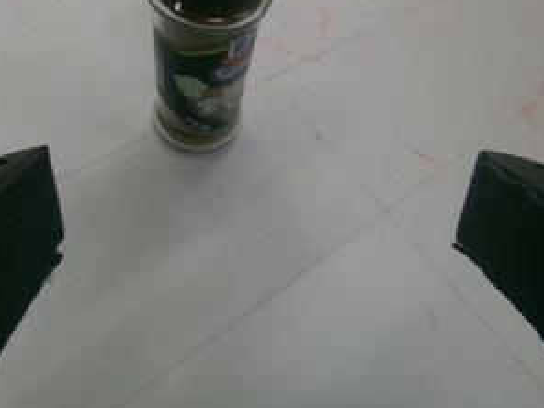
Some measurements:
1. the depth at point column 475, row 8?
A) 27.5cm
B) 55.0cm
A
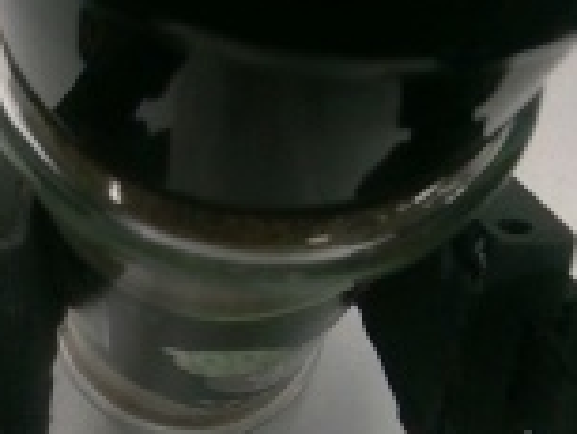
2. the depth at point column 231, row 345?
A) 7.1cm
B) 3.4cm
A
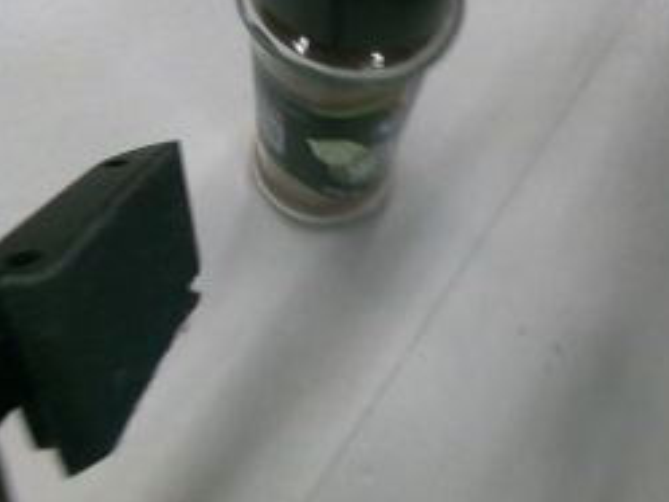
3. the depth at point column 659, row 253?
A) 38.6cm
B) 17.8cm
B
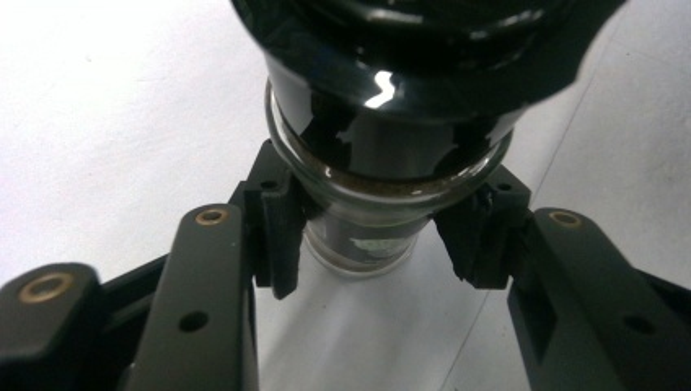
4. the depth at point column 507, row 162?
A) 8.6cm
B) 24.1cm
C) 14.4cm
C
